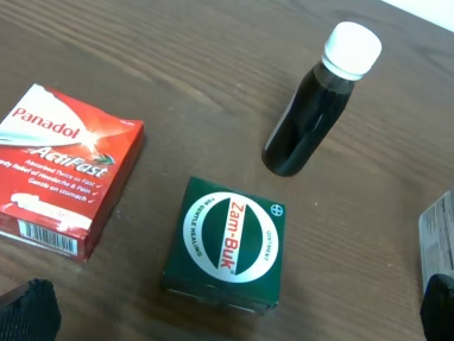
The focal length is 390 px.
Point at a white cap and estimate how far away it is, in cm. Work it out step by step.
Location: (353, 45)
Opposite edges: (337, 75), (364, 28)
Size in the image = sqrt((364 - 337)^2 + (75 - 28)^2) = 54 px
Real size: about 3.2 cm
Distance from the camera = focal length * real size / size in the image = 390 * 3.2 / 54 = 23.1 cm
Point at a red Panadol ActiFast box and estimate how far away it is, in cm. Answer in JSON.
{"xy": [33, 190], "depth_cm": 19.4}
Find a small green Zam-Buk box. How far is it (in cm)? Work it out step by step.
Location: (226, 250)
Opposite edges: (216, 303), (245, 193)
Size in the image = sqrt((245 - 216)^2 + (303 - 193)^2) = 114 px
Real size: about 6.5 cm
Distance from the camera = focal length * real size / size in the image = 390 * 6.5 / 114 = 22.2 cm
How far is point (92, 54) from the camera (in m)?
0.309
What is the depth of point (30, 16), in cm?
31.5
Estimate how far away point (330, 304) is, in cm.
23.6
